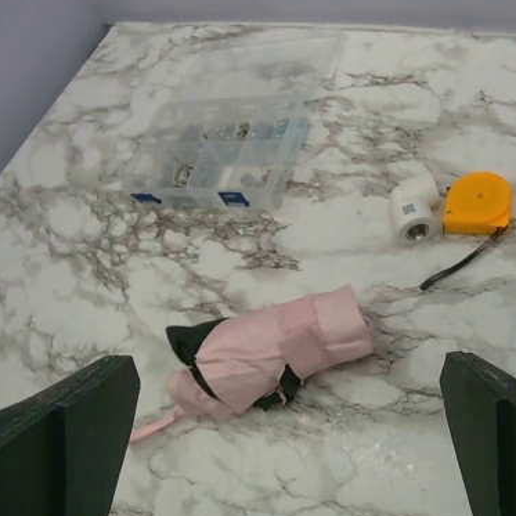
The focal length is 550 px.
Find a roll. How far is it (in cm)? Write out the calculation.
Pixel: (412, 219)
Edge pixels: (408, 196), (419, 242)
Size in pixels = √((419 - 408)² + (242 - 196)²) = 47 px
True size ≈ 4.3 cm
Distance = focal length · true size / size in pixels = 550 · 4.3 / 47 = 50.3 cm
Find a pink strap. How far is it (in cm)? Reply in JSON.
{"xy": [143, 433], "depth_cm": 50.3}
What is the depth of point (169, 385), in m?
0.452
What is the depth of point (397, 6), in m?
0.632
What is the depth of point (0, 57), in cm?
80.9
